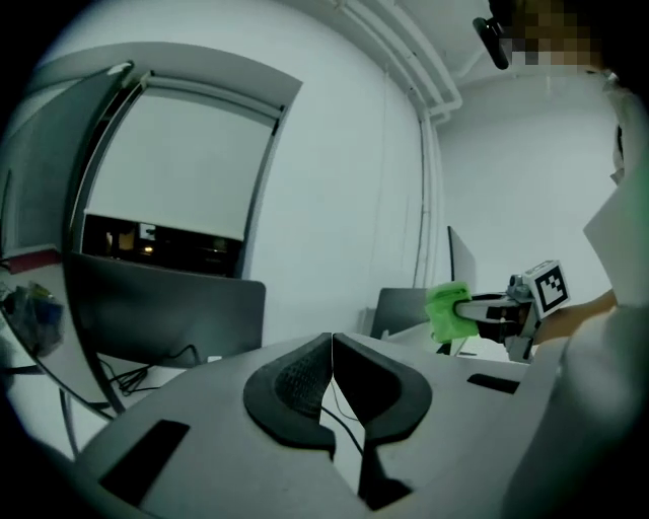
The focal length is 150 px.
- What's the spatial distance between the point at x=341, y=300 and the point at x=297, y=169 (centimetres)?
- I'd say 53.3 centimetres.
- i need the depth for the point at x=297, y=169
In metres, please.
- 0.454 metres.
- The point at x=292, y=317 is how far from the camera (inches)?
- 20.4 inches from the camera.
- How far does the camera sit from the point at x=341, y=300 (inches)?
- Approximately 25.5 inches.
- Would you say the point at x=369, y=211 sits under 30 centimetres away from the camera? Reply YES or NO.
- NO
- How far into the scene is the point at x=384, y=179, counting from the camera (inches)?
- Roughly 30.0 inches from the viewpoint.
